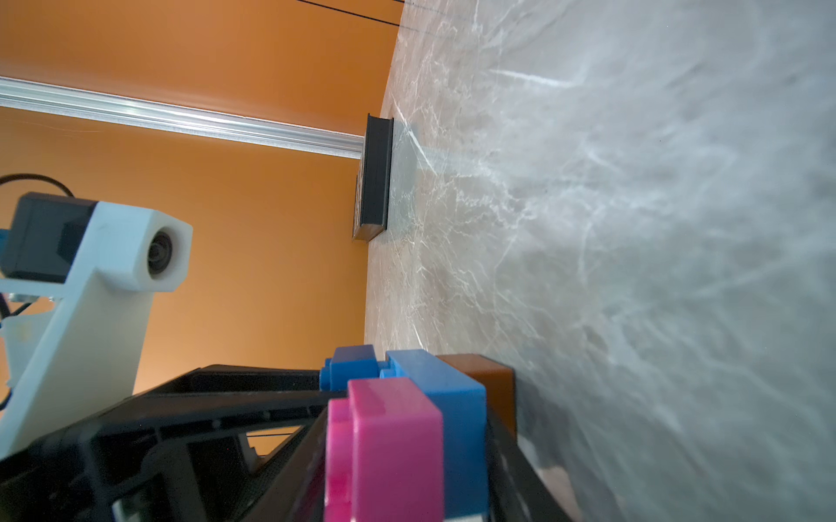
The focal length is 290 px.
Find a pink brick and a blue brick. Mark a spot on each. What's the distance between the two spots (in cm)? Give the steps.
Pink brick: at (384, 446), depth ≈ 6.2 cm
Blue brick: at (352, 363), depth ≈ 12.9 cm
Offset across the image ≈ 2.1 cm
Depth offset = 12.9 − 6.2 = 6.7 cm
Distance = √(offset across the image² + depth offset²) = √(2.1² + 6.7²) = 7.0 cm
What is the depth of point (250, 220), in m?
0.686
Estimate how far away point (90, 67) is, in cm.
58.3
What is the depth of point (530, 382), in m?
0.097
